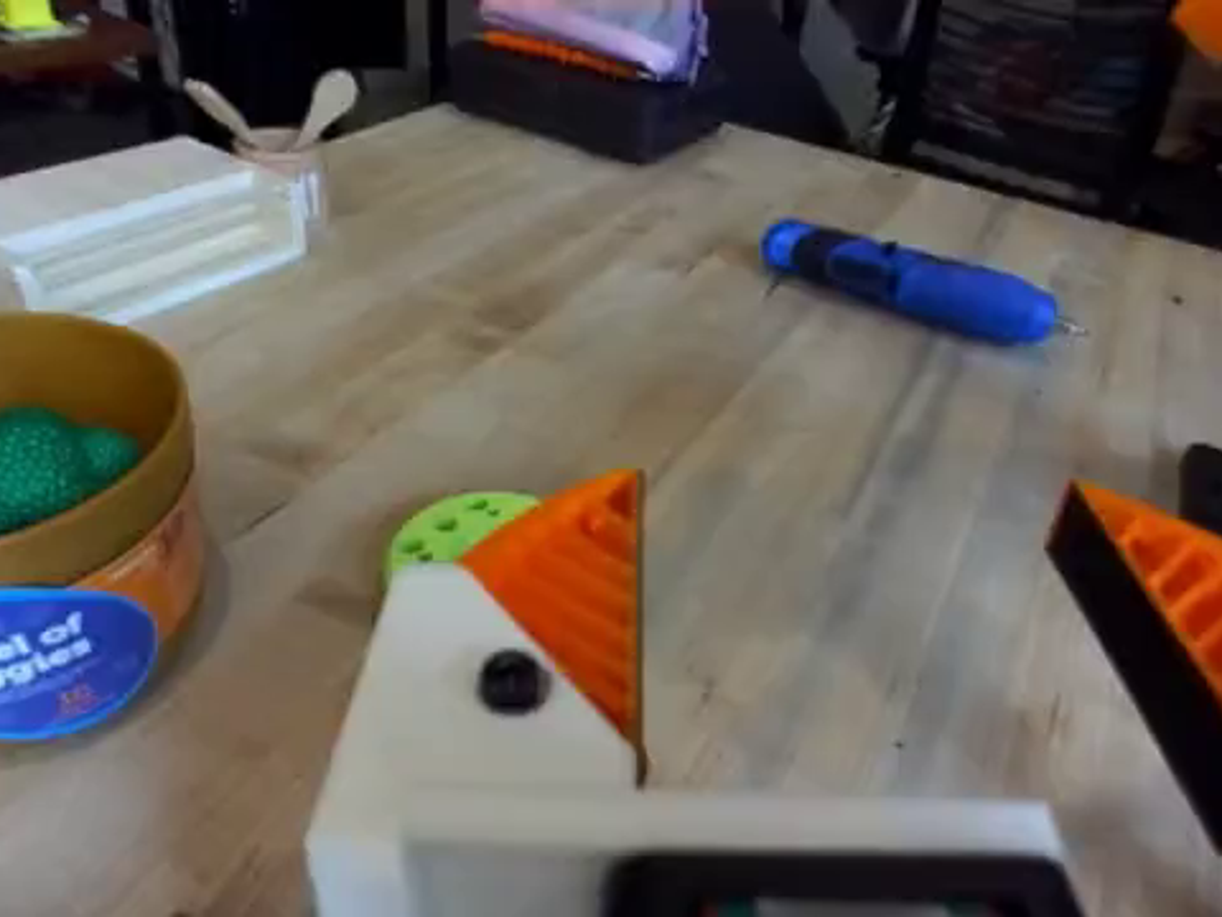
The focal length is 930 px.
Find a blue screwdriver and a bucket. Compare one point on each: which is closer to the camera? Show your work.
Blue screwdriver: at (973, 301), depth ≈ 61.7 cm
Bucket: at (1, 638), depth ≈ 27.0 cm
Comparison: 27.0 < 61.7
Closer: bucket
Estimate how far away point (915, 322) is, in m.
0.654
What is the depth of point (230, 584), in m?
0.388
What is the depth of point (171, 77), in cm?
294.2
